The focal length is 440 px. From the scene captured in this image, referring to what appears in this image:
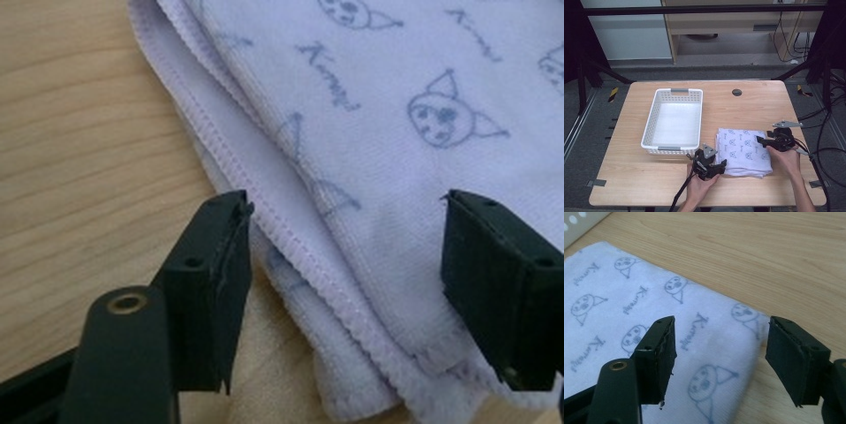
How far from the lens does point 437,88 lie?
0.133m

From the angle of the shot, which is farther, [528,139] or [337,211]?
[528,139]

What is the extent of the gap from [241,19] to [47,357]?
4.12 inches

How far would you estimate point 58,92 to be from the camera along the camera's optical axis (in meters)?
0.149

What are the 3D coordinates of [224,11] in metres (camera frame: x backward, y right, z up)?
(-0.130, -0.017, 0.059)

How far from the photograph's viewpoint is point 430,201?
10.7 centimetres

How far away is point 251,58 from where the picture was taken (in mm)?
122

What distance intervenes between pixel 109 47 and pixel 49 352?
4.20 inches

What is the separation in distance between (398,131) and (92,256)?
0.092 metres

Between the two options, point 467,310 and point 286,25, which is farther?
point 286,25

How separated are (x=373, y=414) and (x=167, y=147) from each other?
0.324 feet

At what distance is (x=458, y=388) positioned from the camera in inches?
3.50

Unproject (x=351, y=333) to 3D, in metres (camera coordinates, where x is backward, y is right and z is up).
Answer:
(-0.104, 0.016, -0.028)

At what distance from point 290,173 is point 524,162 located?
6.9 cm

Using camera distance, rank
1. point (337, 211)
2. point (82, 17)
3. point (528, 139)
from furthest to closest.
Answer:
point (82, 17) → point (528, 139) → point (337, 211)

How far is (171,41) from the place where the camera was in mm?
143

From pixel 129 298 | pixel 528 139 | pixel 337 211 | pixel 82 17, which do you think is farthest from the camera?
pixel 82 17

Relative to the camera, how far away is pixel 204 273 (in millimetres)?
69

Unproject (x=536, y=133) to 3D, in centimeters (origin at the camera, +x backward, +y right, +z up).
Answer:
(-13.3, 7.9, 2.4)

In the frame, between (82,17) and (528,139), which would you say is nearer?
(528,139)

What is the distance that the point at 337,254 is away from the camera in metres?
0.108

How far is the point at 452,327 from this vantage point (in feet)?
0.286

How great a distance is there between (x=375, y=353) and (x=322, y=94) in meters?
0.070
